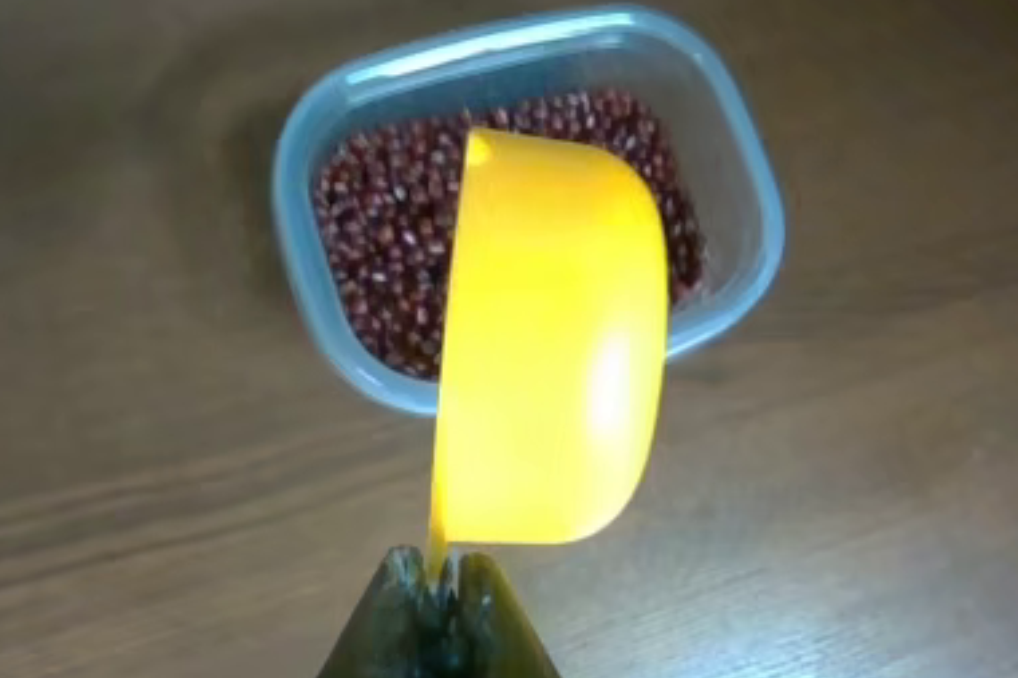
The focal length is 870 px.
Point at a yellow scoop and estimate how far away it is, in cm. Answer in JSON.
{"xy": [555, 290], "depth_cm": 9.2}
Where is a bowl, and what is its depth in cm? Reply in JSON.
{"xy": [614, 46], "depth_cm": 30.4}
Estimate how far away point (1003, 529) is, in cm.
36.0
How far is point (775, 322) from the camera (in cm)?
36.3
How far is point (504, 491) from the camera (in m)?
0.096
